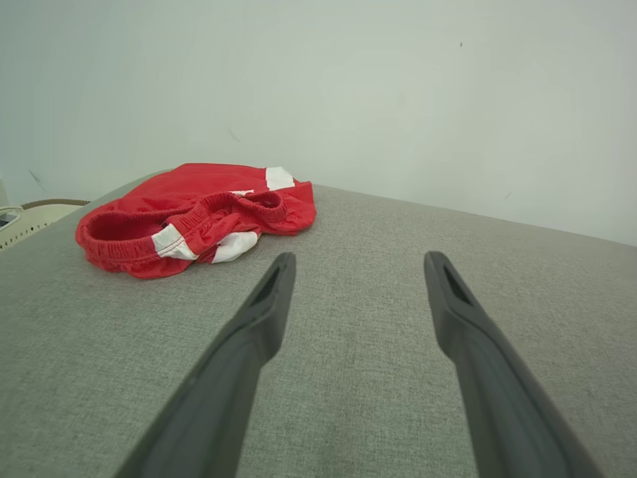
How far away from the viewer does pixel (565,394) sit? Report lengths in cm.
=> 20.1
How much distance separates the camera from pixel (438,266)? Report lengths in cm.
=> 9.0
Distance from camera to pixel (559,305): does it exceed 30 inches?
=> nope
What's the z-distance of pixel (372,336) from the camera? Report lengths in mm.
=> 229
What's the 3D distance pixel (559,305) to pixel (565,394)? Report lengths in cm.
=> 9.9
